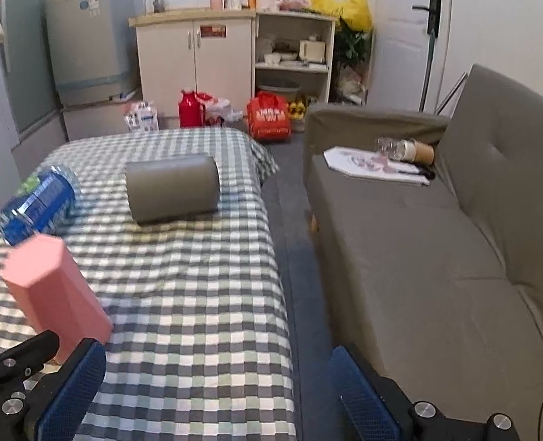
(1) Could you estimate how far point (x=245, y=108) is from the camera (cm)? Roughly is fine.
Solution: It's 187 cm away.
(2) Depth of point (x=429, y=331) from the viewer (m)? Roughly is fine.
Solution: Maybe 0.50 m.
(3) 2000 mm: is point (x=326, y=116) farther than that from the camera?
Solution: No
